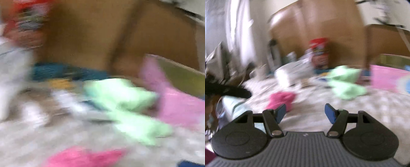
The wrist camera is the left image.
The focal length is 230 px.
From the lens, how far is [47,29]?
623 millimetres

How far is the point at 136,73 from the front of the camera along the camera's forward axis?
29.38 inches

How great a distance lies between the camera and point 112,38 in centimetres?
69.8

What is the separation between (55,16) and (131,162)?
1.538ft

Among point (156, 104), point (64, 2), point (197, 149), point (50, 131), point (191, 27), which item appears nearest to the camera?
point (50, 131)

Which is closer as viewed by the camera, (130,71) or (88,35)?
(88,35)

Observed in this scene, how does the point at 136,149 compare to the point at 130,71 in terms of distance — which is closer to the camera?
the point at 136,149

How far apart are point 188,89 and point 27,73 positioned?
0.564 m

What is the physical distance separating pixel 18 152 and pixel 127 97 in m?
0.208

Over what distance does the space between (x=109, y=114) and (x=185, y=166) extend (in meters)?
0.153

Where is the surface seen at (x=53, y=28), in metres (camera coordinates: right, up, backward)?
(-0.140, 0.160, -0.628)

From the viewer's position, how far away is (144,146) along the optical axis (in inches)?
13.49

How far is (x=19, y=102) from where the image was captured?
0.325m

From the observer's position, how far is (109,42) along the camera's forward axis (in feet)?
2.303

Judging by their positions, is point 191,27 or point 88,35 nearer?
point 88,35

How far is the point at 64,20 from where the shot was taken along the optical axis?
62.9 cm

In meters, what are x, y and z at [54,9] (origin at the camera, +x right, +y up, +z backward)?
(-0.133, 0.209, -0.607)

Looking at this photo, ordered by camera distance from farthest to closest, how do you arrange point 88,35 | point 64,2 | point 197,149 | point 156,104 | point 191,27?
point 191,27, point 88,35, point 64,2, point 156,104, point 197,149

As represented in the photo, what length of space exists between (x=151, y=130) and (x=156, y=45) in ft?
1.433

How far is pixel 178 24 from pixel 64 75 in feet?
1.435

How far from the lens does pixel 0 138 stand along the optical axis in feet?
0.865

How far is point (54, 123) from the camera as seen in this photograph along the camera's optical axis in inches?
12.94

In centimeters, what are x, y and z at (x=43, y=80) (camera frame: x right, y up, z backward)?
(-12.4, 0.9, -47.2)
